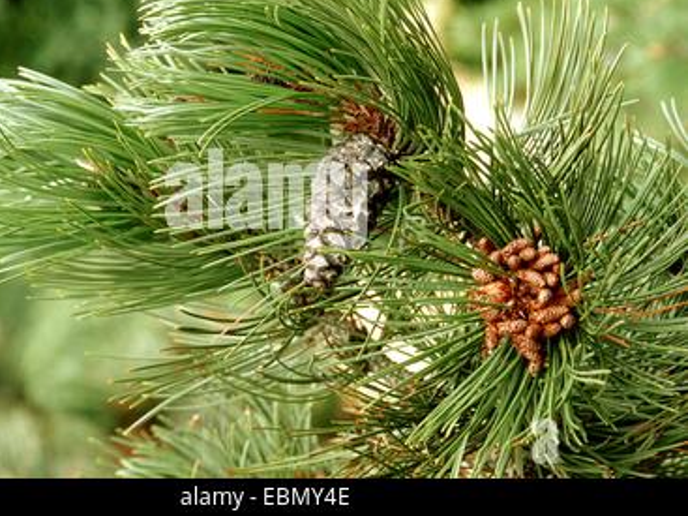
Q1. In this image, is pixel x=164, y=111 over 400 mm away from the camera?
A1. Yes

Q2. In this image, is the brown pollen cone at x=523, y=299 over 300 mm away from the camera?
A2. Yes

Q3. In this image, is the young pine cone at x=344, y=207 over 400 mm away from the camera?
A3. Yes

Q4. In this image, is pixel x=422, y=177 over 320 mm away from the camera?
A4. Yes

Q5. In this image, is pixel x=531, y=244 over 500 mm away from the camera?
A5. Yes

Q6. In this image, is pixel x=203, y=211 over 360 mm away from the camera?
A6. Yes

